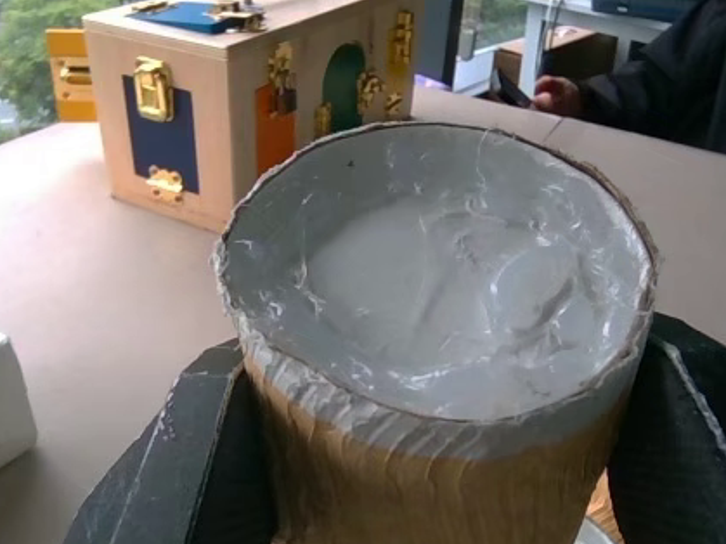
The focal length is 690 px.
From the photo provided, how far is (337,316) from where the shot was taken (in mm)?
77

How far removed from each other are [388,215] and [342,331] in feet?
0.072

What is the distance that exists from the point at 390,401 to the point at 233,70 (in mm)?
375

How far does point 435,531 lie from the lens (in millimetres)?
72

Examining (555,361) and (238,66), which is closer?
(555,361)

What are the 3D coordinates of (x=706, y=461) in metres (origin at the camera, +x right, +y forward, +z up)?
(0.033, 0.064, -0.018)

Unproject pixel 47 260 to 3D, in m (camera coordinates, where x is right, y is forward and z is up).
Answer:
(-0.202, 0.441, 0.007)

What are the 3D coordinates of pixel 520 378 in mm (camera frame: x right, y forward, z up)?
(16, 71, -11)

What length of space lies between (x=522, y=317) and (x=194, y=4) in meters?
0.442

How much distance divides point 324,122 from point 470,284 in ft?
1.500

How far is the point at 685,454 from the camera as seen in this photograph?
0.068 meters

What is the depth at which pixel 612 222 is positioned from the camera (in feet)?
0.282

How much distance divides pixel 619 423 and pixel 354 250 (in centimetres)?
3.9

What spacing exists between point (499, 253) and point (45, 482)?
27.4 centimetres

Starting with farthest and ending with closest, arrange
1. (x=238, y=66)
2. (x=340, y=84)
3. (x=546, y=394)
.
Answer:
(x=340, y=84) → (x=238, y=66) → (x=546, y=394)

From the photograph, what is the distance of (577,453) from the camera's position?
74mm

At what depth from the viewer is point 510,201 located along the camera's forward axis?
0.092 metres

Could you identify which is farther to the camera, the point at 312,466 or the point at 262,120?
the point at 262,120

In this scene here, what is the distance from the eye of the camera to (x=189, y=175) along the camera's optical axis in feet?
1.522

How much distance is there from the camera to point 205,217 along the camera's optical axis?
476 mm

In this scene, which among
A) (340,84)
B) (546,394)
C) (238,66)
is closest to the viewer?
(546,394)

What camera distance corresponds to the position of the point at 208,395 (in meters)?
0.077

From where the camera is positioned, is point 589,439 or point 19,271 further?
point 19,271
